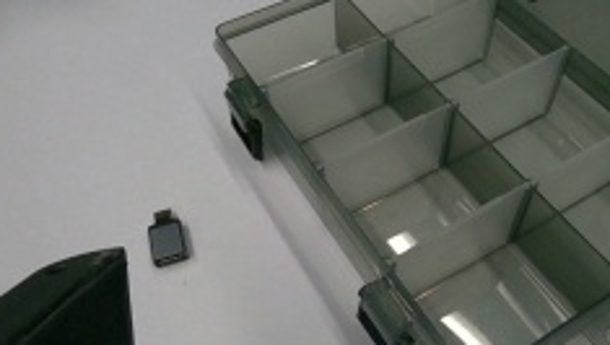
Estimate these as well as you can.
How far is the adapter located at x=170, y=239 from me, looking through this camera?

Approx. 24.5 cm

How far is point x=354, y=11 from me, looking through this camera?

Approx. 27.4 cm

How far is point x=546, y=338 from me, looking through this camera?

Approx. 16.4 cm

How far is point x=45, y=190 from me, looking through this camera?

Approx. 27.7 cm

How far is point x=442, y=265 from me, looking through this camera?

Approx. 21.3 cm

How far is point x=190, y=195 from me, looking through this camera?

Approx. 26.6 cm

